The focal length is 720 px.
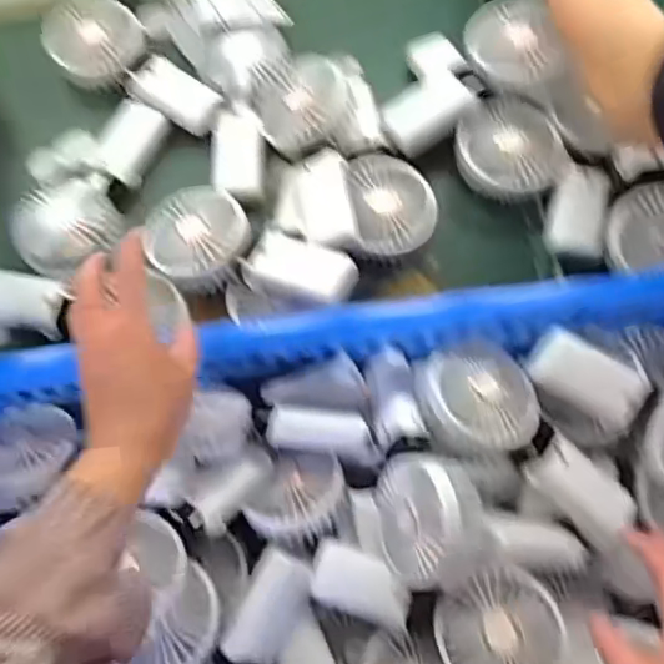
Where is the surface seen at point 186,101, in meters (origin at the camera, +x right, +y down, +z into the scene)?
(-0.135, -0.214, 0.652)

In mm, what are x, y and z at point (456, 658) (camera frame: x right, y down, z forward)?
(87, 231, 542)

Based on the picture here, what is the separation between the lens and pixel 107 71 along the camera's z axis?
0.670m

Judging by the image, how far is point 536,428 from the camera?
584 millimetres

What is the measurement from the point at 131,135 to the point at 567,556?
0.506 m

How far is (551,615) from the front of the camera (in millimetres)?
548

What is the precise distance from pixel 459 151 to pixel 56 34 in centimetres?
40.0

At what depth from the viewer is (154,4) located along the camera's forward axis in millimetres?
711

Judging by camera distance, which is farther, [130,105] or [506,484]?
[130,105]

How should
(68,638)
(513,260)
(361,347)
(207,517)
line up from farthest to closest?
(513,260) > (361,347) > (207,517) > (68,638)

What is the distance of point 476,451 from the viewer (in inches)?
22.23

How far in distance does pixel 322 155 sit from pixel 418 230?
0.105 meters

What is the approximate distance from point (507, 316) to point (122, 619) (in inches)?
15.11

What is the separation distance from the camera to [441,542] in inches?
20.08

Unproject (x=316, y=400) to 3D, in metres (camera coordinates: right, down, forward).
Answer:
(-0.014, 0.056, 0.611)

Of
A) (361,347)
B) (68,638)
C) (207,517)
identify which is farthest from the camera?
(361,347)

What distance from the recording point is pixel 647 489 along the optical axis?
24.13 inches

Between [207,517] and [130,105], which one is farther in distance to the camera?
[130,105]

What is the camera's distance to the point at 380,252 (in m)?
0.619

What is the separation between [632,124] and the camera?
576mm

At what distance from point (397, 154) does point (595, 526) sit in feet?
1.130

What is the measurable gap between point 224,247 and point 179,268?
0.044m

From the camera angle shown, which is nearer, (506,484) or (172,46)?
(506,484)
